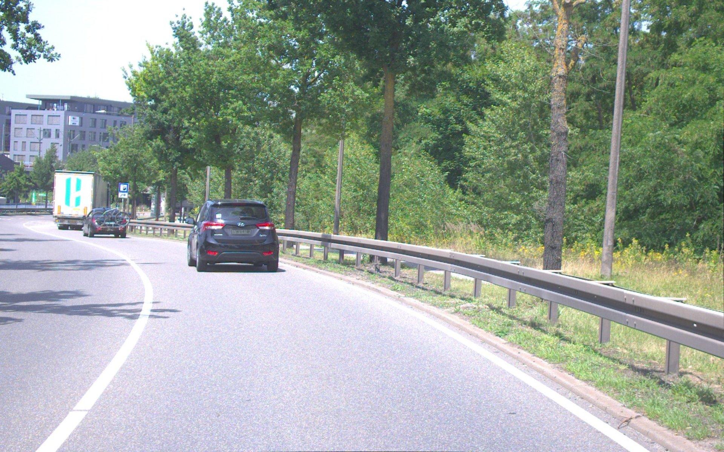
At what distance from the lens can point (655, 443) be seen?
8359 millimetres

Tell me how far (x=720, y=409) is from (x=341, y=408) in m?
2.74

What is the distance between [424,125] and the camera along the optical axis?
6889 centimetres

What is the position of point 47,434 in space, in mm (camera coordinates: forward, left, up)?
(8679, 2095, -1420)

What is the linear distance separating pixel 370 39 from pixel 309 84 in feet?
38.8

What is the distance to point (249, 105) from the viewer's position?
49939 mm

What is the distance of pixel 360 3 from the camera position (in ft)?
90.9

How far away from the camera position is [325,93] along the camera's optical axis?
39.9m

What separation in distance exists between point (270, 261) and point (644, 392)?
17.7 m

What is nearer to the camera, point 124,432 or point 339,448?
point 339,448

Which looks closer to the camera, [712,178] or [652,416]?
[652,416]

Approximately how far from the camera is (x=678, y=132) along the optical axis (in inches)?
1372

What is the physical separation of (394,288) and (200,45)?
3239cm

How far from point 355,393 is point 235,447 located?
2570 mm

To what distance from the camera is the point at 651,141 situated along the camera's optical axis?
120 ft

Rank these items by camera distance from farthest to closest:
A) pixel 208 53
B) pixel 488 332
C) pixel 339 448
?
1. pixel 208 53
2. pixel 488 332
3. pixel 339 448

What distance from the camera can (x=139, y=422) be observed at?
29.6 ft

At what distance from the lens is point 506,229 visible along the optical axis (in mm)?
43488

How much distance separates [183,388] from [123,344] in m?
3.35

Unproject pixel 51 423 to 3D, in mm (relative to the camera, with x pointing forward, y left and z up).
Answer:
(8961, 2135, -1392)

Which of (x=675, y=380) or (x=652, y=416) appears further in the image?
(x=675, y=380)

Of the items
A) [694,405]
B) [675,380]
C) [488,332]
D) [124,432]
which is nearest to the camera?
[124,432]

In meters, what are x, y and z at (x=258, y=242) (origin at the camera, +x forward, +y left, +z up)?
(27.16, 2.14, -0.43)
